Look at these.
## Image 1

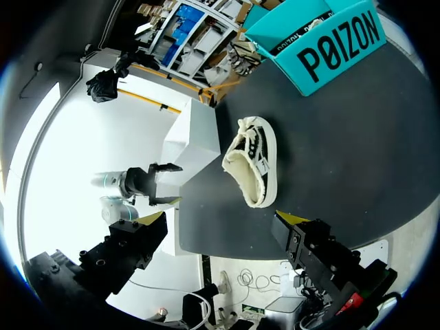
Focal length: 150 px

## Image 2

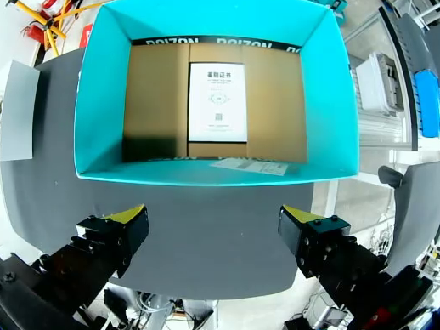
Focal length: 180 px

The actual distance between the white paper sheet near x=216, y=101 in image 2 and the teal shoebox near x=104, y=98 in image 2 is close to 8.3 inches.
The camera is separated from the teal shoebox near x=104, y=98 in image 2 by 10.2 inches.
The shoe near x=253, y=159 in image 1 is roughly 5.6 inches across.
